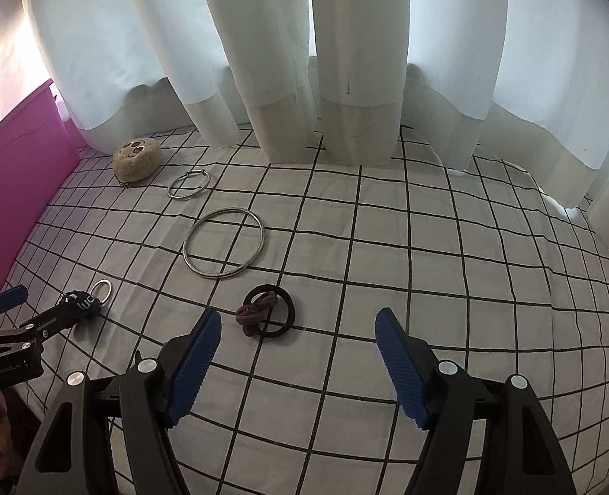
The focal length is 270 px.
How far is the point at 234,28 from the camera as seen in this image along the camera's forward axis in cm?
15.7

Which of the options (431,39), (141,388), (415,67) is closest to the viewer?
(141,388)

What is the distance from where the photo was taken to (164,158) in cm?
30.2

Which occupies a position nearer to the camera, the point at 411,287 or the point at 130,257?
the point at 411,287

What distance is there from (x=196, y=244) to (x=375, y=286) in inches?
5.87

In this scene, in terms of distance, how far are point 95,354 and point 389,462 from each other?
23.2 centimetres

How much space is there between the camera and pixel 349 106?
0.674ft

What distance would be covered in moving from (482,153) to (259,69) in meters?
0.276

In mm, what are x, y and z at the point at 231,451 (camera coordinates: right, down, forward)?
(-44, 124, 123)

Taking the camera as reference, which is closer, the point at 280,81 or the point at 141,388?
the point at 141,388

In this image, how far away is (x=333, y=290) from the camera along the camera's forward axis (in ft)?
0.603

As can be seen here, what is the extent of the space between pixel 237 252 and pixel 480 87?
0.261m

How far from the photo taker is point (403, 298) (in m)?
0.175

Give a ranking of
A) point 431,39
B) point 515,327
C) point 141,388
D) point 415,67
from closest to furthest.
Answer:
point 141,388
point 515,327
point 431,39
point 415,67

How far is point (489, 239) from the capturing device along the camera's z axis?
0.646 ft

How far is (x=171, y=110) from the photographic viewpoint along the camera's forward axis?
0.328 m

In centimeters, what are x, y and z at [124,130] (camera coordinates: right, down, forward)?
(-28.7, -18.9, 32.6)

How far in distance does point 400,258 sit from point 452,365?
12.9 cm

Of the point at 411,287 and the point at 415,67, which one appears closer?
the point at 411,287

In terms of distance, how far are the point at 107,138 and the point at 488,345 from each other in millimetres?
526

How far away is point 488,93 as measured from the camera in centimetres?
16.9

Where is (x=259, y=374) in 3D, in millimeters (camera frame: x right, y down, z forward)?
(-28, 80, 153)

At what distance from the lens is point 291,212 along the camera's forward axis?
0.229 m
